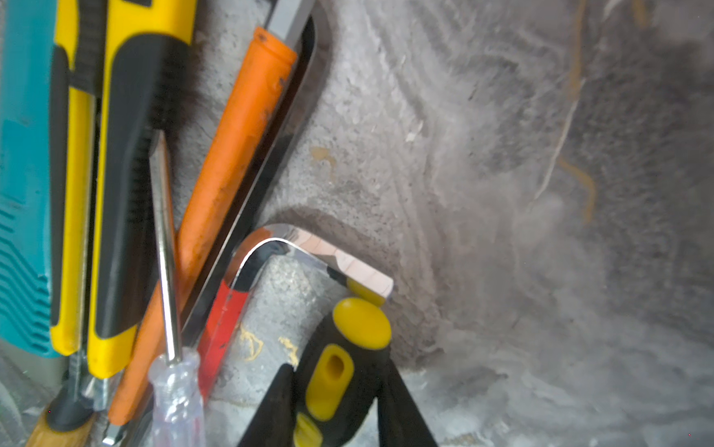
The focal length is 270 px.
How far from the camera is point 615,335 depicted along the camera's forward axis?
92 mm

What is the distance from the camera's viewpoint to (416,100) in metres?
0.081

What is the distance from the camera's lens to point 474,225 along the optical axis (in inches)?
3.46

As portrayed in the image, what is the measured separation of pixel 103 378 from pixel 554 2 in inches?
7.07

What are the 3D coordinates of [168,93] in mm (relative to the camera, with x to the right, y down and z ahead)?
(-54, -34, 72)

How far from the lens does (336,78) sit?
0.266 ft

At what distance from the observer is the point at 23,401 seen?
0.425ft

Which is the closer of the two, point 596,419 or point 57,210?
point 57,210

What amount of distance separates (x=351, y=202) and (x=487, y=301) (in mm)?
53

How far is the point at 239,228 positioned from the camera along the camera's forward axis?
8.7 cm

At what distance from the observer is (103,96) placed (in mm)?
68

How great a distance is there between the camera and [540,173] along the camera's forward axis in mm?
83

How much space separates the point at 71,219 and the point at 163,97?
0.051 meters

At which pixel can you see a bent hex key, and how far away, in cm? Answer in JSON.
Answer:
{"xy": [296, 246], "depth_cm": 8.7}

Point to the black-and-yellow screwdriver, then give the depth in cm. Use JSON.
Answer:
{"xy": [340, 349], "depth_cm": 8.3}

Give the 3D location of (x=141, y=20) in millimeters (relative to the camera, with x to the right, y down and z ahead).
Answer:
(-55, -49, 64)

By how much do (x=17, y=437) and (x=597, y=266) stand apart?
0.943 feet

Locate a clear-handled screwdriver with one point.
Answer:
[175,387]
